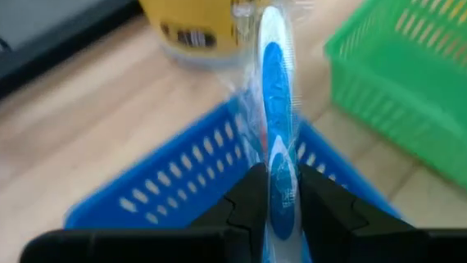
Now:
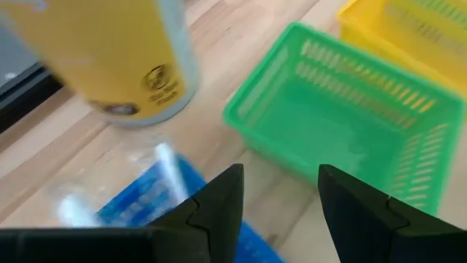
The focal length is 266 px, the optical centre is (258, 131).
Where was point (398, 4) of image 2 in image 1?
out of view
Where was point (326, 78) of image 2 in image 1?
[436, 33]
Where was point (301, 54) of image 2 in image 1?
[413, 0]
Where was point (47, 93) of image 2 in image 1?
[115, 27]
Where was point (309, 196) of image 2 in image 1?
[407, 170]
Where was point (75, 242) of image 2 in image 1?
on the gripper
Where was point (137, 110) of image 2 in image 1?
[214, 43]
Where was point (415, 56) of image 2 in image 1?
out of view
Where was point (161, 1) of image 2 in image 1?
out of view
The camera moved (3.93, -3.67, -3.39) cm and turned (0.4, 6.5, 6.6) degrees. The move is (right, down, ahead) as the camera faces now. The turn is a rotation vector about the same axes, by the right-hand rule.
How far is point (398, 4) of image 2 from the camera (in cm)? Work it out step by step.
In image 1: out of view, so can't triangulate
Depth ≈ 28.6 cm
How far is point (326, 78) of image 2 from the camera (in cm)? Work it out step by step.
In image 1: (436, 33)
Lens distortion: small
With the camera's turn undone = (436, 33) rotated by (-0.4, -6.5, -6.6) degrees = (384, 24)
Disparity in x = 384 - 326 = 58 px
Pixels from centre = 384 - 258 = 126 px
Depth = (focal length * move right - pixels from centre * move ahead) / disparity = (266 * 3.93 - 126 * (-3.39)) / 58 = (1045.38 - (-427.14)) / 58 = 1472.52 / 58 = 25.4 cm
